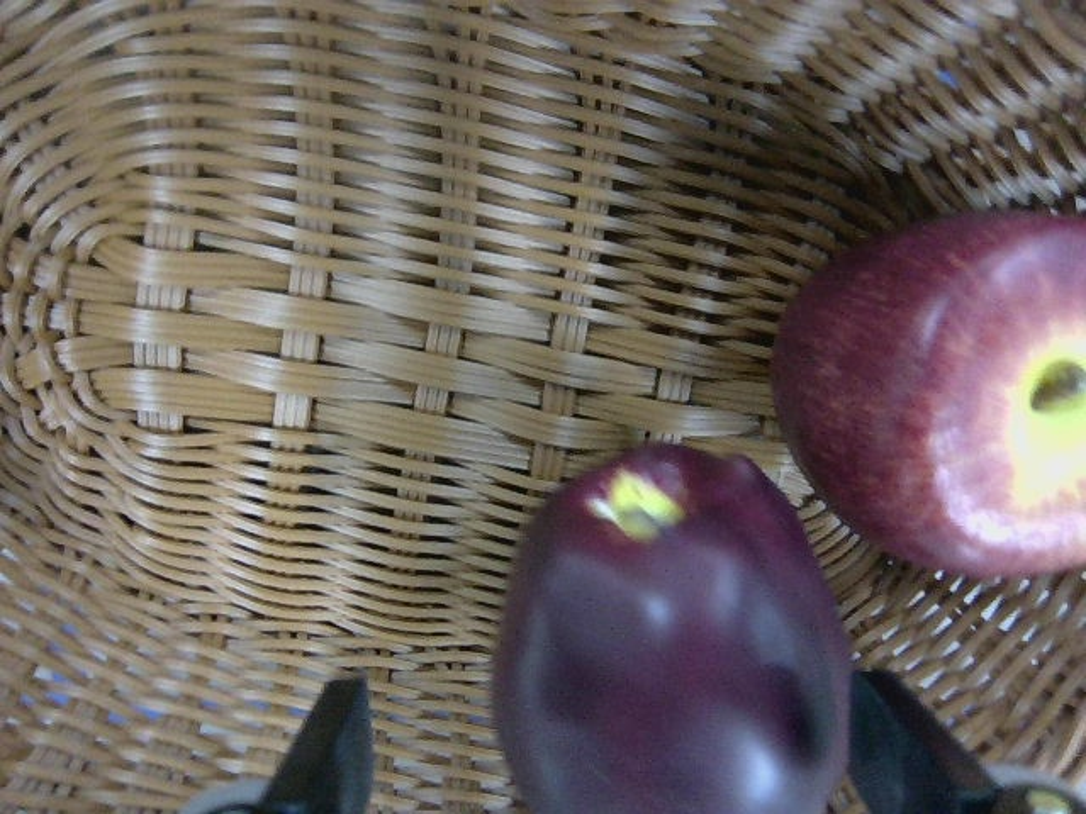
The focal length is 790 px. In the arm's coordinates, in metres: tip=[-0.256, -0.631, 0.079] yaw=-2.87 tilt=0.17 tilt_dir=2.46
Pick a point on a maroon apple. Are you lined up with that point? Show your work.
Maroon apple: pixel (672, 657)
Going straight down, the gripper lands at: (605, 693)
Error right in the image ~ 0.013 m
Error up in the image ~ 0.012 m
Image right, in the arm's axes = (cos(yaw), sin(yaw)) = (cos(-2.87), sin(-2.87)) = (-0.963, -0.268)
Image up, in the arm's axes = (-sin(yaw), cos(yaw)) = (0.268, -0.963)
Move = error right * image right + error up * image up = 0.013 * (-0.963, -0.268) + 0.012 * (0.268, -0.963) = (-0.009, -0.015) m
Goal = tip + move = (-0.256, -0.631) + (-0.009, -0.015) = (-0.265, -0.646) m
Distance to move = sqrt((-0.009)**2 + (-0.015)**2) = 0.017 m
Lined up (within 0.02 m)? 0.017 < 0.02, so yes
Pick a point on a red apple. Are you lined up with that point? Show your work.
Red apple: pixel (929, 355)
Going straight down, the gripper lands at: (605, 693)
Error right in the image ~ 0.061 m
Error up in the image ~ 0.068 m
Image right, in the arm's axes = (cos(yaw), sin(yaw)) = (cos(-2.87), sin(-2.87)) = (-0.963, -0.268)
Image up, in the arm's axes = (-sin(yaw), cos(yaw)) = (0.268, -0.963)
Move = error right * image right + error up * image up = 0.061 * (-0.963, -0.268) + 0.068 * (0.268, -0.963) = (-0.041, -0.082) m
Goal = tip + move = (-0.256, -0.631) + (-0.041, -0.082) = (-0.297, -0.713) m
Distance to move = sqrt((-0.041)**2 + (-0.082)**2) = 0.092 m
Lined up (within 0.02 m)? 0.092 >= 0.02, so no
